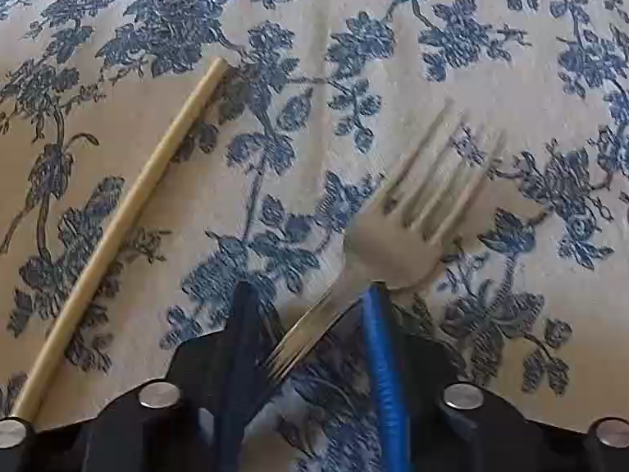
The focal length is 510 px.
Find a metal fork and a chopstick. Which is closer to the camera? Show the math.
Metal fork: at (397, 236), depth ≈ 14.1 cm
Chopstick: at (42, 373), depth ≈ 11.4 cm
Compare the depths: 11.4 < 14.1
Closer: chopstick
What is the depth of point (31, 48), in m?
0.190
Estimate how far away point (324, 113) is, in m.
0.166
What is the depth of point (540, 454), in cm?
6.3
